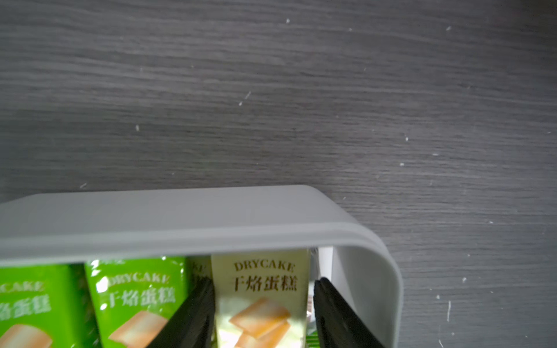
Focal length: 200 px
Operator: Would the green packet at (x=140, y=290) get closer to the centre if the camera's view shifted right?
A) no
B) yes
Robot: A) no
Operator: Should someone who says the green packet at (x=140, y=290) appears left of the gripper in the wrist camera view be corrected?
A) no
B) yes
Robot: A) no
